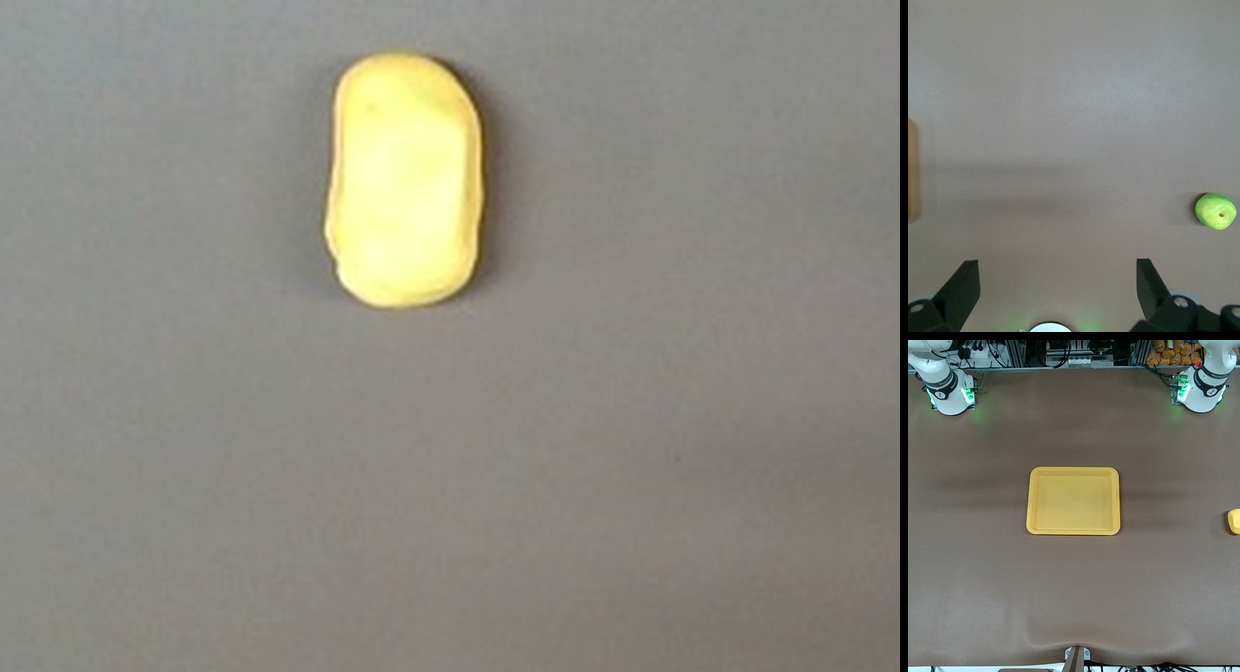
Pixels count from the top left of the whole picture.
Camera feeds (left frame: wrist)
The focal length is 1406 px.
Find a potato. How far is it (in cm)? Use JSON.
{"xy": [407, 182], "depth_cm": 50.2}
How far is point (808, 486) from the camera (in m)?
0.575
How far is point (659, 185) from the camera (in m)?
0.538
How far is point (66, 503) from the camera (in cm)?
58.3
